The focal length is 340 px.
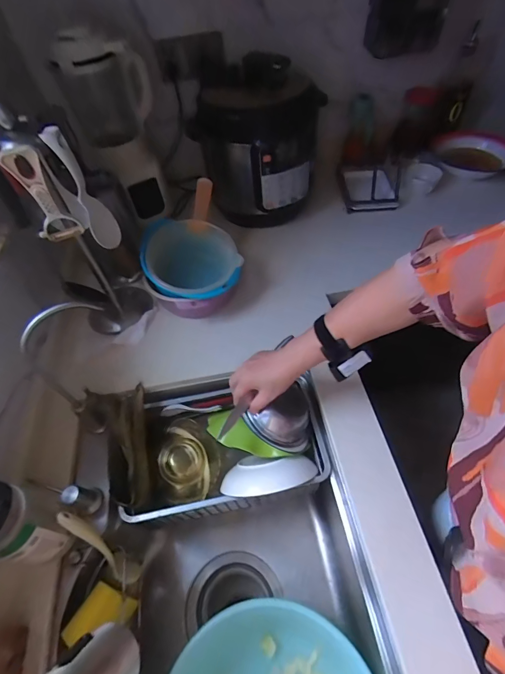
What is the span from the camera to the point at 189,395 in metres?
0.714

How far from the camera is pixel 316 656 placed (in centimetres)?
58.2

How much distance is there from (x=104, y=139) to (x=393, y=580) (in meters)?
1.142

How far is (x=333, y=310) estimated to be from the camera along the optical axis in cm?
48.9

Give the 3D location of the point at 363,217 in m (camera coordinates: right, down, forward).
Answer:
(0.319, -0.342, 0.991)

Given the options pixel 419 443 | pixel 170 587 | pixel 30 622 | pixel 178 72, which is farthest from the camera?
pixel 419 443

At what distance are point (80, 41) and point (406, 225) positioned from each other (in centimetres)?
91.7

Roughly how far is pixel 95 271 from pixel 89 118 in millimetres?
448

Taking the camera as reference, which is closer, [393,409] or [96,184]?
[96,184]

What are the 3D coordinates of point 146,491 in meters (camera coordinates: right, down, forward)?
(-0.182, 0.264, 0.591)

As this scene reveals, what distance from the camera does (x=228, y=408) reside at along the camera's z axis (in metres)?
0.700

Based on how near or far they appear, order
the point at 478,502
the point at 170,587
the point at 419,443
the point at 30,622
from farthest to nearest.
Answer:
the point at 419,443, the point at 170,587, the point at 30,622, the point at 478,502

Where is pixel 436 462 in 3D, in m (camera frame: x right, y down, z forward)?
(0.695, 0.474, 1.305)

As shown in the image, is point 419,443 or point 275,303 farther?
point 419,443

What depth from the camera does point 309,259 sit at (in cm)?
105.3

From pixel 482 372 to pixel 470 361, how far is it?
0.55 inches

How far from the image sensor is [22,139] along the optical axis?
19.62 inches

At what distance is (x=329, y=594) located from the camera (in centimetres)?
64.1

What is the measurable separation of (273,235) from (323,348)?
0.599m

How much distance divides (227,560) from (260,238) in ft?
2.639

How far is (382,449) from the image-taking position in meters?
0.573

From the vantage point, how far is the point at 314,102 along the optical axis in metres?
0.839

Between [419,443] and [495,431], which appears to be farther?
[419,443]
